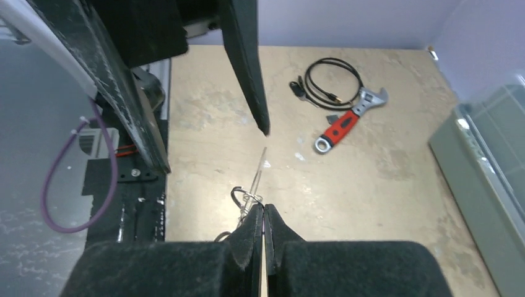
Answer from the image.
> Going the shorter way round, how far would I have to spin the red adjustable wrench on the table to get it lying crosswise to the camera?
42°
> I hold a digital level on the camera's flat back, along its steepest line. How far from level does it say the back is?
32°
